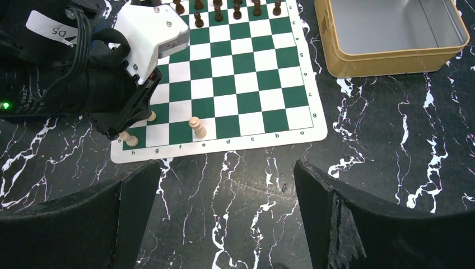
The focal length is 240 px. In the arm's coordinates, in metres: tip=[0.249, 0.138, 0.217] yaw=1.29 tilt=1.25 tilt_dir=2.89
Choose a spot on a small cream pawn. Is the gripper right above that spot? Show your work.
Small cream pawn: at (195, 123)
Going straight down, the gripper lands at: (246, 202)
Gap right in the picture ≈ -0.064 m
Gap up in the picture ≈ 0.101 m
Picture right, in the arm's axes = (cos(yaw), sin(yaw)) = (cos(1.29), sin(1.29)) = (0.277, 0.961)
Picture up, in the arm's axes = (-sin(yaw), cos(yaw)) = (-0.961, 0.277)
Move = gap right · picture right + gap up · picture up = -0.064 · (0.277, 0.961) + 0.101 · (-0.961, 0.277) = (-0.115, -0.034) m
Goal = tip + move = (0.249, 0.138) + (-0.115, -0.034) = (0.134, 0.104) m
Distance to move = √((-0.115)² + (-0.034)²) = 0.120 m
Lined up (within 0.02 m)? 0.120 ≥ 0.02, so no
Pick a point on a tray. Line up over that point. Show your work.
Tray: at (388, 36)
Going straight down, the gripper lands at: (246, 202)
Gap right in the picture ≈ 0.253 m
Gap up in the picture ≈ 0.270 m
Picture right, in the arm's axes = (cos(yaw), sin(yaw)) = (cos(1.29), sin(1.29)) = (0.277, 0.961)
Picture up, in the arm's axes = (-sin(yaw), cos(yaw)) = (-0.961, 0.277)
Move = gap right · picture right + gap up · picture up = 0.253 · (0.277, 0.961) + 0.270 · (-0.961, 0.277) = (-0.189, 0.318) m
Goal = tip + move = (0.249, 0.138) + (-0.189, 0.318) = (0.060, 0.456) m
Distance to move = √((-0.189)² + 0.318²) = 0.370 m
Already lined up (within 0.02 m)? 0.370 ≥ 0.02, so no
